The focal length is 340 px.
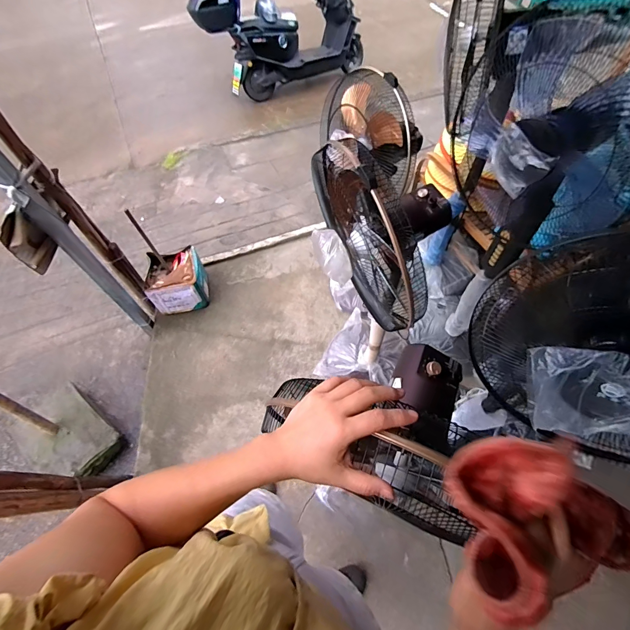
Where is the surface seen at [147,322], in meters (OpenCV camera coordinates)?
(-0.800, 0.035, 1.614)

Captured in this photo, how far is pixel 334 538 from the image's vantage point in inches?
45.94

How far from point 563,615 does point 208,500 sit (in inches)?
54.01

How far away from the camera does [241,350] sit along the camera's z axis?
1560mm

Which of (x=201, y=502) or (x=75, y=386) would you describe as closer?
(x=201, y=502)

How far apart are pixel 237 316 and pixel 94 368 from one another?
896 mm

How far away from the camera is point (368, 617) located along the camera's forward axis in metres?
0.61

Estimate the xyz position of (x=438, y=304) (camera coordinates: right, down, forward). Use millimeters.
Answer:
(583, -51, 1597)

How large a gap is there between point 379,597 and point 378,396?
3.794 feet

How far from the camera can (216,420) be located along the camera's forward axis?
4.735 feet

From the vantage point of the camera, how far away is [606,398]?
1.612ft

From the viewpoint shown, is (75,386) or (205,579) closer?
(205,579)

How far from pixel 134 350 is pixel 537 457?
207.3 centimetres

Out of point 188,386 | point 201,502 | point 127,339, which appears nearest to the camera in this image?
point 201,502

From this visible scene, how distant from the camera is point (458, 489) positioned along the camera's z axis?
0.26 m

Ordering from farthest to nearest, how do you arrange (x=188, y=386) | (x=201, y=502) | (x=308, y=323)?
1. (x=308, y=323)
2. (x=188, y=386)
3. (x=201, y=502)

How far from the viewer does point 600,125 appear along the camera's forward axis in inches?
27.43

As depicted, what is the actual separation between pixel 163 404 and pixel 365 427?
4.317 feet

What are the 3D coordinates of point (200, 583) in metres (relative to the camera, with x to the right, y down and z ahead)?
(-0.081, 0.190, 0.239)

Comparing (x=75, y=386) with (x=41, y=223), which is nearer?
(x=41, y=223)

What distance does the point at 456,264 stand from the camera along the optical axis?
5.537 ft

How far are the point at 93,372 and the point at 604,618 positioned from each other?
2336 millimetres

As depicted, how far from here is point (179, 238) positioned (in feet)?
8.19
